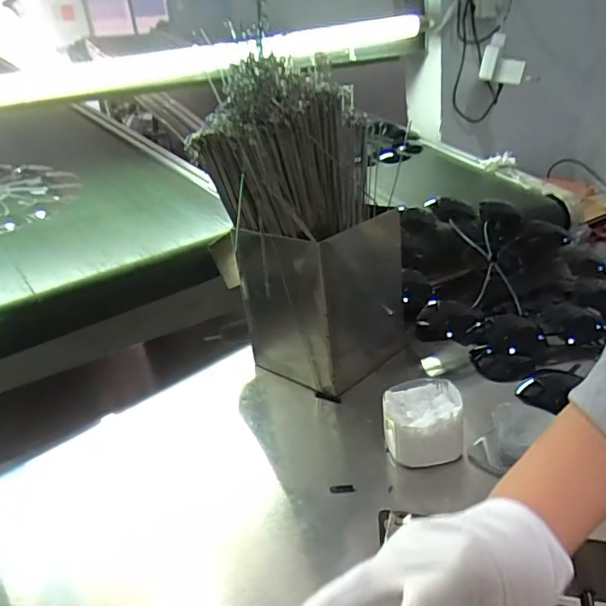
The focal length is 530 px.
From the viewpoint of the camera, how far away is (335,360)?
63.6cm

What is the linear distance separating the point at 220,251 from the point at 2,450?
0.38m

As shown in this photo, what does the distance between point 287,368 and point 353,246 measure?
18.6 centimetres

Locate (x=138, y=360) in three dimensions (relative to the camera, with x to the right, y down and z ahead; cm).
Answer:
(-25.3, 8.9, 80.9)

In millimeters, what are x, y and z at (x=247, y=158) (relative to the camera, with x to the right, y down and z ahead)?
(-59, -155, 566)

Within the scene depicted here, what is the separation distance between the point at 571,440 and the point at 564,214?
0.72m

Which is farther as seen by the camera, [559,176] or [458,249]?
[559,176]

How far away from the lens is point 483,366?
26.82 inches

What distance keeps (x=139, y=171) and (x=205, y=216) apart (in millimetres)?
330

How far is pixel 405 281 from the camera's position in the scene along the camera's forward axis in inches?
30.58

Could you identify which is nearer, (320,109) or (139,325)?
(320,109)

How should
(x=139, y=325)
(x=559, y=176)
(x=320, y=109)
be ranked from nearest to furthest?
(x=320, y=109) < (x=139, y=325) < (x=559, y=176)

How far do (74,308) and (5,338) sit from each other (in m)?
0.09

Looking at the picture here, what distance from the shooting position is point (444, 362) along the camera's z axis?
0.69 meters

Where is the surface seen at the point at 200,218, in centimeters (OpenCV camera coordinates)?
(-16.3, -13.4, 83.8)

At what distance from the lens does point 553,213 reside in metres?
0.94

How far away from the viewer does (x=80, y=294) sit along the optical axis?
2.332ft

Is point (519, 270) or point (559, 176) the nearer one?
point (519, 270)

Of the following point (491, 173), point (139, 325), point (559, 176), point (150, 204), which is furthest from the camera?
point (559, 176)

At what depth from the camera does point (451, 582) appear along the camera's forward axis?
0.23 metres

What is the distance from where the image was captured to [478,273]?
31.64 inches

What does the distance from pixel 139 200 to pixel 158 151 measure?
6.81 inches

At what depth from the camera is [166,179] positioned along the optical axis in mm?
1010
